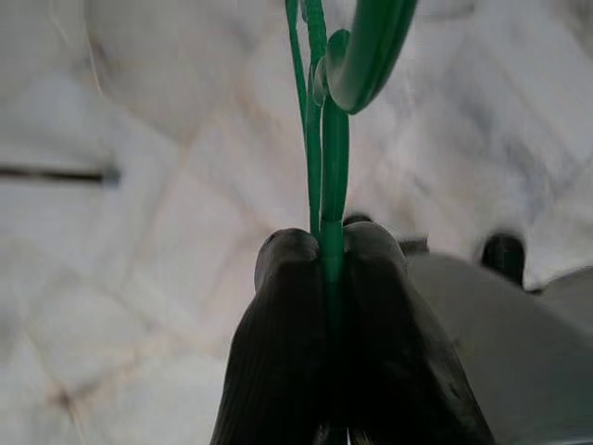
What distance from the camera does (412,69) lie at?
2.019 ft

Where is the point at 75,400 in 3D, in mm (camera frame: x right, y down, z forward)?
(-401, 316, 668)

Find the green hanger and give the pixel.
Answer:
(319, 121)

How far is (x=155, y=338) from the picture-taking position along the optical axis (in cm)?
65.9

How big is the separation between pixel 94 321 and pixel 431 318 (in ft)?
2.359

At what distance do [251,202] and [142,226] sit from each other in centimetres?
19.1

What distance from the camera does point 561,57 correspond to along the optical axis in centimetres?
62.1

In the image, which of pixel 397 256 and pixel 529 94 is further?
pixel 529 94

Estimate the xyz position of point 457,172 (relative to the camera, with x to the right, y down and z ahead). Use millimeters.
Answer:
(265, -85, 633)

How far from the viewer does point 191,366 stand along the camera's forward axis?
0.666 metres

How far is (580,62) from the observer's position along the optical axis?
0.622 meters

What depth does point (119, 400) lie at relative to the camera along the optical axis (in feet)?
2.199

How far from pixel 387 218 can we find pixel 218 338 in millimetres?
361

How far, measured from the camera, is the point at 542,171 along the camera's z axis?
0.636 meters

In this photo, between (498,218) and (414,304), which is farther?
(498,218)

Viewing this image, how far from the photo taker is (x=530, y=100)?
62.5 cm

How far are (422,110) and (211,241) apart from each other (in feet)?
1.360
